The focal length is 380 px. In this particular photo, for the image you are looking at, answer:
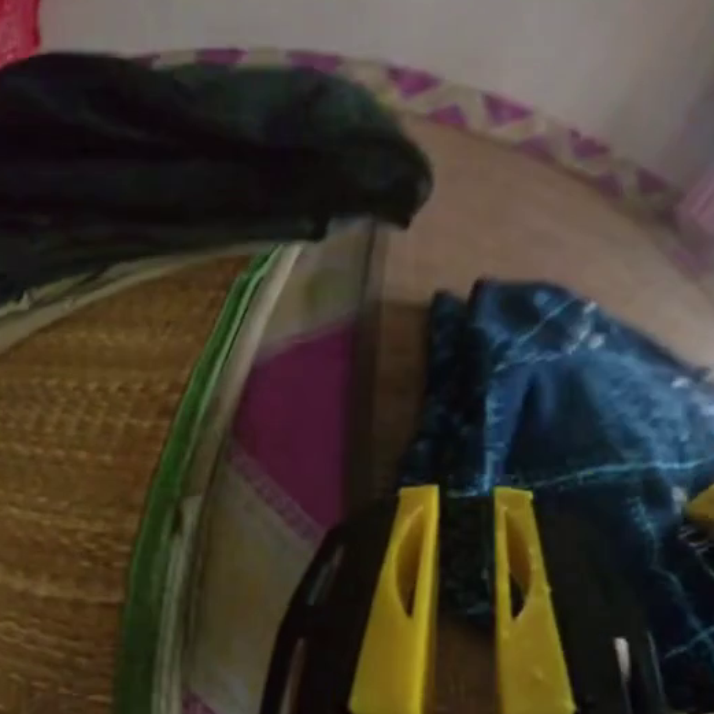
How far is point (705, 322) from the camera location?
659 millimetres

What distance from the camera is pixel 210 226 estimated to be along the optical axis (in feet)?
1.00

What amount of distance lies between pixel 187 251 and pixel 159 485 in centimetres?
20.2

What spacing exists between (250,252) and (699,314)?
3.062 ft

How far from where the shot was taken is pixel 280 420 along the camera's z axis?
27.1 centimetres

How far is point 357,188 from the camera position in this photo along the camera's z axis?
11.84 inches

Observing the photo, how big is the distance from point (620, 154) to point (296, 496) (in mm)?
2233

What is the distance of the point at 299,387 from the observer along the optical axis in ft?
0.96

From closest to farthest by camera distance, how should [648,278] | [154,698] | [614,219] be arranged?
[154,698], [648,278], [614,219]

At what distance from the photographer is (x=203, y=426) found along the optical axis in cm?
23.4

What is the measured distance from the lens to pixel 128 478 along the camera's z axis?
199mm

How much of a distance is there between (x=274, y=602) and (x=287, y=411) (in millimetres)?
130

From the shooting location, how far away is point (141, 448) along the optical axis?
214 mm

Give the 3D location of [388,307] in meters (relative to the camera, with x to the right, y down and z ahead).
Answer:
(0.027, -0.045, 0.363)

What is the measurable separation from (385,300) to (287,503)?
0.693ft

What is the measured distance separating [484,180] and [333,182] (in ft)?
2.42

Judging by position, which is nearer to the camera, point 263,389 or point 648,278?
point 263,389

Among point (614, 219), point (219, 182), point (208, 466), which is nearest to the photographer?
point (208, 466)

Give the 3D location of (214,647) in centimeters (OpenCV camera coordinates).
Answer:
(-8.5, 13.7, 15.9)

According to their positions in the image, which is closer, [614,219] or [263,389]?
[263,389]

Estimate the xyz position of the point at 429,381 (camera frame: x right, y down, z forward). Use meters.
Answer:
(0.053, 0.017, 0.284)

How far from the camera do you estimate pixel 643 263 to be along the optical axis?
0.82 meters

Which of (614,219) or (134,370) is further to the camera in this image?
(614,219)
